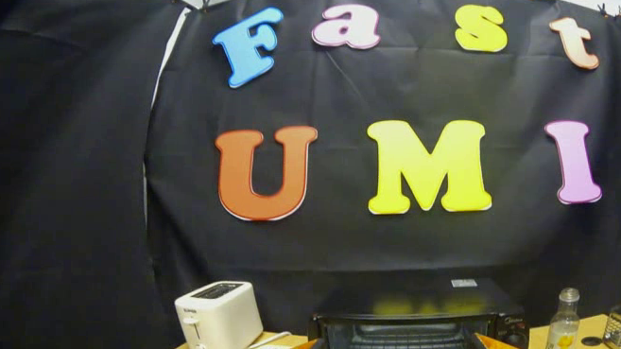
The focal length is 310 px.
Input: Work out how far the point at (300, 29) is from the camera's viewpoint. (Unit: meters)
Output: 0.94
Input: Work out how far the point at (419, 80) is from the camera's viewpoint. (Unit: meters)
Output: 0.82
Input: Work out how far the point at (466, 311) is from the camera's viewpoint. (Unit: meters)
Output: 0.34
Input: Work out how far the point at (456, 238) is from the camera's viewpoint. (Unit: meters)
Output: 0.69
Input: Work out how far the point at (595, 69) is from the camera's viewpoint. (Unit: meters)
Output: 0.64
